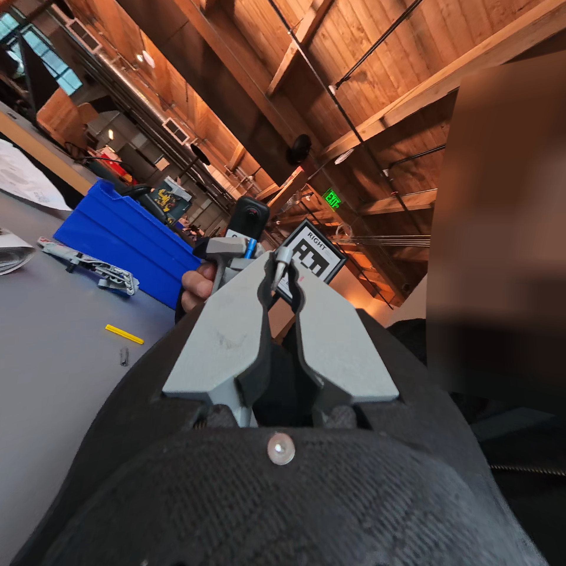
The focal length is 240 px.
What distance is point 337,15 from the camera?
245.1cm

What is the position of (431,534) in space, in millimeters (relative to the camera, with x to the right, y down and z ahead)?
(25, 42, 40)

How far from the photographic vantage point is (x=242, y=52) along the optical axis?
346.3cm

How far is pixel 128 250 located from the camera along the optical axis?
367 mm

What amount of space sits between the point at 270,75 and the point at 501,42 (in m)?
3.032

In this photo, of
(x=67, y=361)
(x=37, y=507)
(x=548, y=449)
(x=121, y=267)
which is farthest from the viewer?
(x=121, y=267)

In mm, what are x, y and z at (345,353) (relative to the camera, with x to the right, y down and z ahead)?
(20, 22, 75)

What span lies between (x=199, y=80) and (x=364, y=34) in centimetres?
240.5

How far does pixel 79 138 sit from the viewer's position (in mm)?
835

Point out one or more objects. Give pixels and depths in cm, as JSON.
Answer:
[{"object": "counter", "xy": [61, 352], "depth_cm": 17.2}]

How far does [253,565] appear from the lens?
0.037 metres

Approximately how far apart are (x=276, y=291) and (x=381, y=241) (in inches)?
149.18

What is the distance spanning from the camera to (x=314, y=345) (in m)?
0.078

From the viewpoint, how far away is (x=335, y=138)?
3.785 metres

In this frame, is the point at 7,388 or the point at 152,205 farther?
the point at 152,205

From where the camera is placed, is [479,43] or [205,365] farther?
[479,43]

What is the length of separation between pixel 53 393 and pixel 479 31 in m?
3.184

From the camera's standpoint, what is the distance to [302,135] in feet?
12.008
